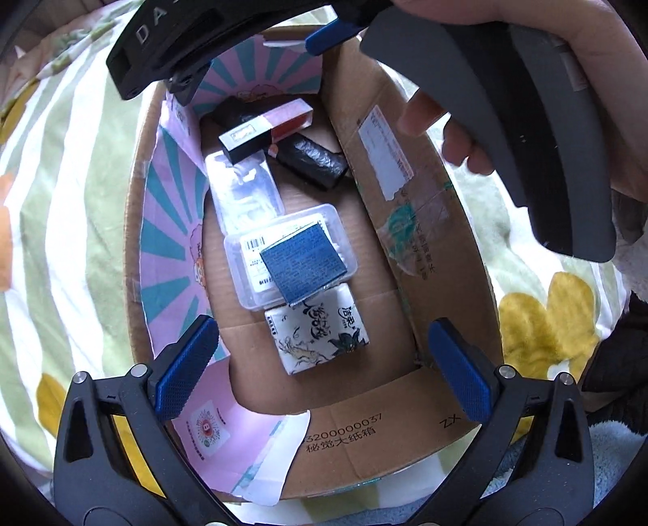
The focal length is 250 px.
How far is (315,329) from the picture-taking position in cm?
19.7

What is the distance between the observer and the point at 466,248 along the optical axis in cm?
13.1

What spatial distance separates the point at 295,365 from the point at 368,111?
8.64 inches

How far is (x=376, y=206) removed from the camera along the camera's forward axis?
0.216 meters

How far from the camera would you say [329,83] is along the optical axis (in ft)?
0.730

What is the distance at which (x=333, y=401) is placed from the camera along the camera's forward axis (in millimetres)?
198

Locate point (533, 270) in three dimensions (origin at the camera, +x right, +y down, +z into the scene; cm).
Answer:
(28.5, 1.3, 25.6)

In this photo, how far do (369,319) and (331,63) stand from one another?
0.859 feet

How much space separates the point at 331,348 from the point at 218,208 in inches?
6.39

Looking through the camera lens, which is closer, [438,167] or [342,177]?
[438,167]

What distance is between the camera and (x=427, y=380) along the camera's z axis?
0.612 ft

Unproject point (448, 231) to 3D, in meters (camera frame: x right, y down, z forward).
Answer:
(0.076, -0.019, 0.142)

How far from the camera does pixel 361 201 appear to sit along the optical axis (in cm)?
24.0

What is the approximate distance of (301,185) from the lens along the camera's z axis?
23.6 centimetres

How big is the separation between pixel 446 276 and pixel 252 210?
170 millimetres

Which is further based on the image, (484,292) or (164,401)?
(484,292)

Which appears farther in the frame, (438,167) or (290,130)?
(290,130)
